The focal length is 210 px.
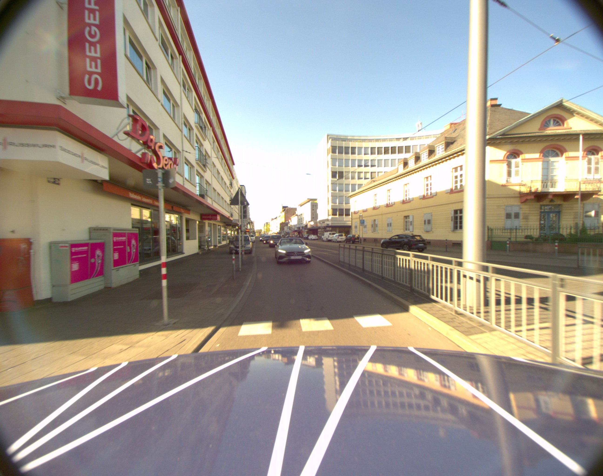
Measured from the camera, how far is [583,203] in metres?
16.7

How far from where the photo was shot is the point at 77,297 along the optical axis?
16.8ft

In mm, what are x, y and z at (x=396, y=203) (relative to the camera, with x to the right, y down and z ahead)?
(12732, -5073, 28732)

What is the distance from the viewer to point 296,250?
1093 cm

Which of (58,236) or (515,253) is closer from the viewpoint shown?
(58,236)

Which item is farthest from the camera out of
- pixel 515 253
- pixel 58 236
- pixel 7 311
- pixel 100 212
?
pixel 515 253

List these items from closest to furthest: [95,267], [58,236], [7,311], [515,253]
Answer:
1. [7,311]
2. [58,236]
3. [95,267]
4. [515,253]

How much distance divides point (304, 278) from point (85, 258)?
20.7 ft

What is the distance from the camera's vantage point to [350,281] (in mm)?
7518

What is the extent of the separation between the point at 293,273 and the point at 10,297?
7.39 meters

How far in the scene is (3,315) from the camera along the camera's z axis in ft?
13.5

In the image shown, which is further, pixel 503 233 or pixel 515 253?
pixel 503 233

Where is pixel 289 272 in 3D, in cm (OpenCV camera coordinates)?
(-61, 143, 939)

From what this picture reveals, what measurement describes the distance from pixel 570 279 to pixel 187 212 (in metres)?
17.6

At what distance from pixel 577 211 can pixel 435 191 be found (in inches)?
388

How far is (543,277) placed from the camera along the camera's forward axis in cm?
752

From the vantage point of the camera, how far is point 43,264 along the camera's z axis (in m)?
4.65

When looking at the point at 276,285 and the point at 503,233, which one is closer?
the point at 276,285

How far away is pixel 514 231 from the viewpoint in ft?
56.4

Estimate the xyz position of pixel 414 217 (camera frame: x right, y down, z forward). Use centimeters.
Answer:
(1344, -272, 2542)

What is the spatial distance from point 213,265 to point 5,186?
774 cm

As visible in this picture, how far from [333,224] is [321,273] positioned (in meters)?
46.8

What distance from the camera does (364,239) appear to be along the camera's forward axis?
37.6 metres
